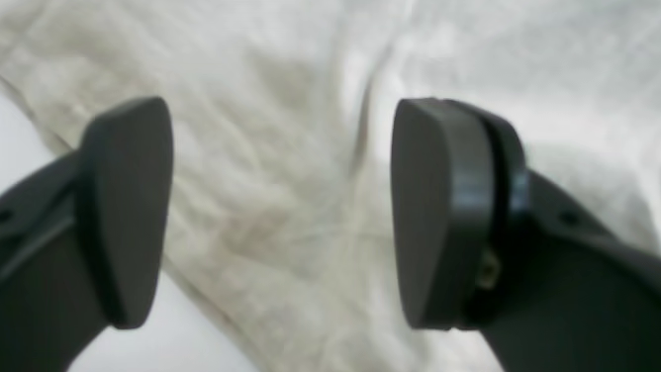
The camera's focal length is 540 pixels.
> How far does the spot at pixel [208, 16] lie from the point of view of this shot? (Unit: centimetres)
18.7
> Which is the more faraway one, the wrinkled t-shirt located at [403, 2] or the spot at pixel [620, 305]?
wrinkled t-shirt located at [403, 2]
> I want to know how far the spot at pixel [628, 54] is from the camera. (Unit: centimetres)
15.8
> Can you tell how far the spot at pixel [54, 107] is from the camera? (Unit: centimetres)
21.1
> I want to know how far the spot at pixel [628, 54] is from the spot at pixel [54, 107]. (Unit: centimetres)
20.5
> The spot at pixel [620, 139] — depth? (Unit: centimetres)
16.2
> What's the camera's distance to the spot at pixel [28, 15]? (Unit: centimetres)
20.5
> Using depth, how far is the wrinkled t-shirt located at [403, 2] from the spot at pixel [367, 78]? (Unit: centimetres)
2.6
